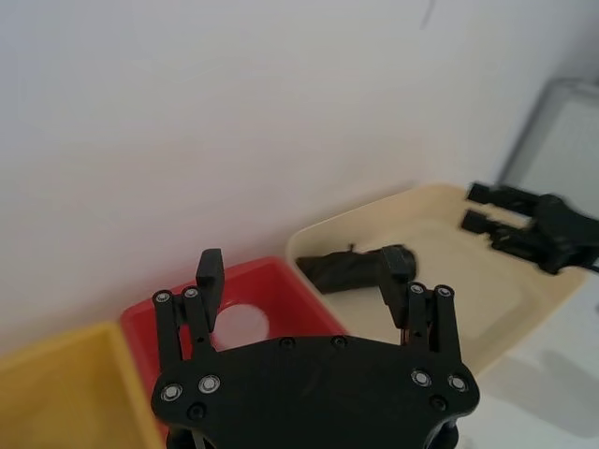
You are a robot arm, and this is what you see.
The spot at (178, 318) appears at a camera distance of 144 mm.
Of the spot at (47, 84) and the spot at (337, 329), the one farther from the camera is the spot at (337, 329).
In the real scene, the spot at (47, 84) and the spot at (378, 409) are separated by 301 mm, point to point.
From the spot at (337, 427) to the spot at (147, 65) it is 299 mm.
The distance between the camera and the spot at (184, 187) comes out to 375 mm.
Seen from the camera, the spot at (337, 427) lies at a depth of 90 mm.
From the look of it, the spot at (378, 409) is 94 mm from the camera.
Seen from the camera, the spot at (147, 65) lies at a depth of 291 mm.
